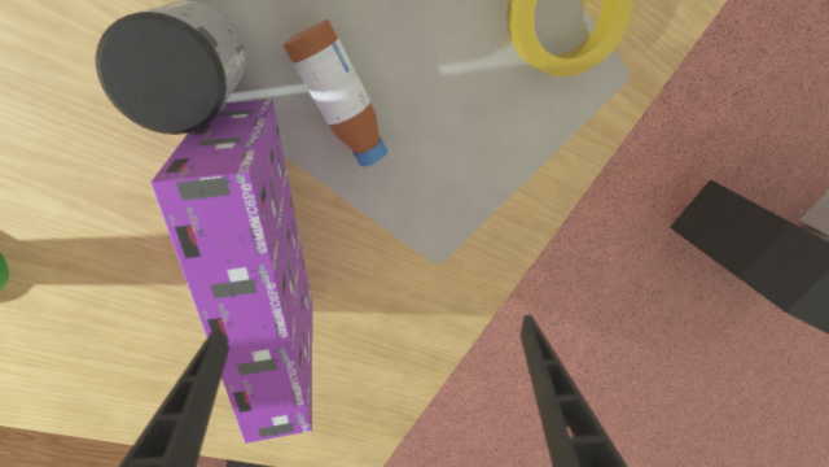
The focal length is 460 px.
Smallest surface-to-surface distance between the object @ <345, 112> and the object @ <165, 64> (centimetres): 3.2
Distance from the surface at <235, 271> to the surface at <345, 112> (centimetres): 16.4
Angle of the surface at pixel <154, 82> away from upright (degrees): 90
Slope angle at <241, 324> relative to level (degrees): 0
